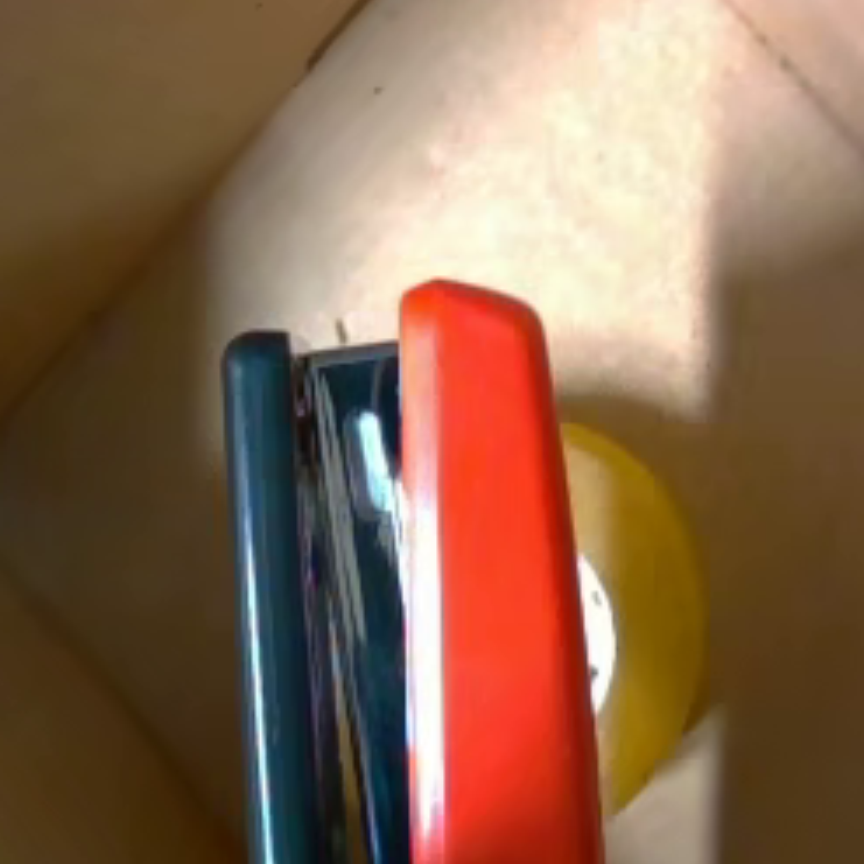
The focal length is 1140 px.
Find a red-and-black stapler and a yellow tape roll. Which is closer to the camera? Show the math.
Red-and-black stapler: pixel (466, 676), depth ≈ 6.9 cm
Yellow tape roll: pixel (652, 624), depth ≈ 13.8 cm
Compare the depths: 6.9 < 13.8
Answer: red-and-black stapler
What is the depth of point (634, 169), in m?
0.141
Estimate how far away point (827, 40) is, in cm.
12.8
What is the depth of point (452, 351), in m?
0.073
